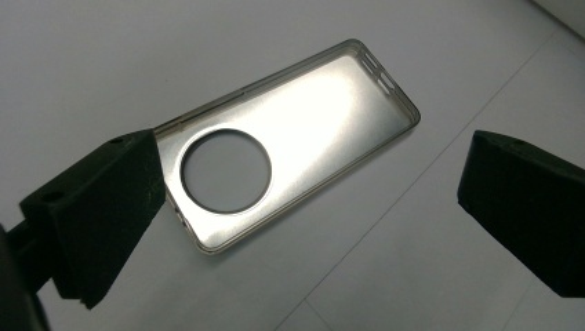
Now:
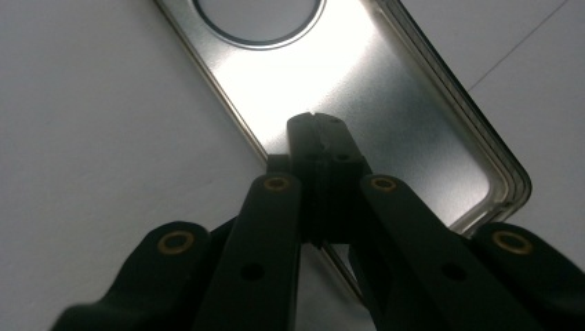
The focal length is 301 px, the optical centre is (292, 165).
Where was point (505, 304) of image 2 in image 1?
on the gripper
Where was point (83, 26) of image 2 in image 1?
hidden
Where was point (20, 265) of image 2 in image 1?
out of view
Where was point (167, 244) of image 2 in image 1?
on the gripper
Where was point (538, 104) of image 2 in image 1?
[439, 215]
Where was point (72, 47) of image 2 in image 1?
hidden
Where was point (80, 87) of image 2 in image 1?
hidden
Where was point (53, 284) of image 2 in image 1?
out of view
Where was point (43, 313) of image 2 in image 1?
out of view
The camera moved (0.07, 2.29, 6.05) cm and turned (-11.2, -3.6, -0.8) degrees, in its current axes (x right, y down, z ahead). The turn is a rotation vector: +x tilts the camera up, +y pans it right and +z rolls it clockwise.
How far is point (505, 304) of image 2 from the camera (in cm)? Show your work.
In image 1: it moves with the camera, so can't triangulate
Estimated depth ≈ 4.7 cm
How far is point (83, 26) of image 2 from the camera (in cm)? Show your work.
In image 1: hidden, so can't triangulate
Estimated depth ≈ 11.5 cm
